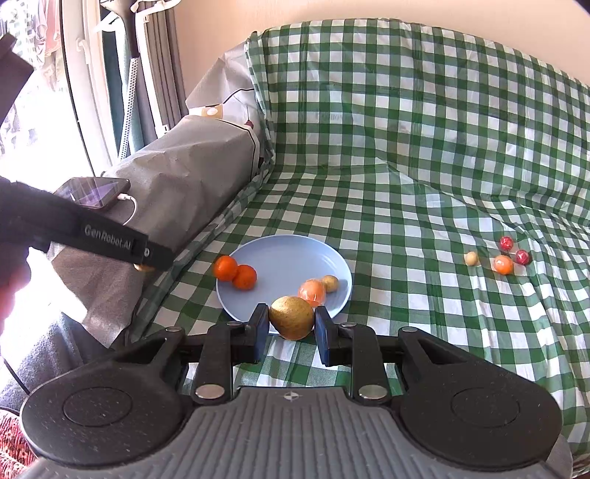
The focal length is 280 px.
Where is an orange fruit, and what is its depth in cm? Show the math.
Pixel: (226, 266)
Edge pixels: (219, 280), (231, 257)
Apparent span = √((231 - 219)² + (280 - 257)²) = 26 px
Physical span ≈ 3.7 cm
Distance = focal length × physical span / apparent span = 280 × 3.7 / 26 = 39.8 cm
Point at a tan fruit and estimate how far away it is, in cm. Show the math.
Pixel: (290, 313)
Edge pixels: (276, 329), (308, 304)
Apparent span = √((308 - 276)² + (329 - 304)²) = 41 px
Physical span ≈ 2.0 cm
Distance = focal length × physical span / apparent span = 280 × 2.0 / 41 = 13.7 cm
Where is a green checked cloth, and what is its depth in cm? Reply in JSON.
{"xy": [415, 145], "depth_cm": 61.6}
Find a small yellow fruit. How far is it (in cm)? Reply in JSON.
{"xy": [330, 282], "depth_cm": 39.3}
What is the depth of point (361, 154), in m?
0.666
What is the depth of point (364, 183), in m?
0.639
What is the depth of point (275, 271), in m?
0.438
